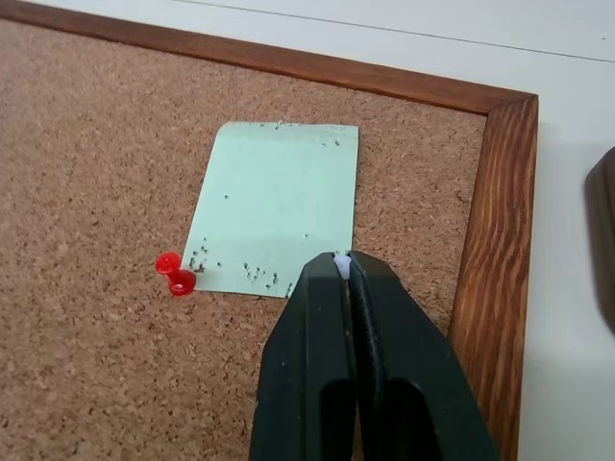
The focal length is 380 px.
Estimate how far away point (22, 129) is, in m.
0.152
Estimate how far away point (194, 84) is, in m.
0.166
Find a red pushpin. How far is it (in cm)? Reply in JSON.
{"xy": [183, 280], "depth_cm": 10.5}
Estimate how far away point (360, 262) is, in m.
0.091
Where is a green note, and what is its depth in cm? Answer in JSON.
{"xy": [276, 204], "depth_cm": 11.8}
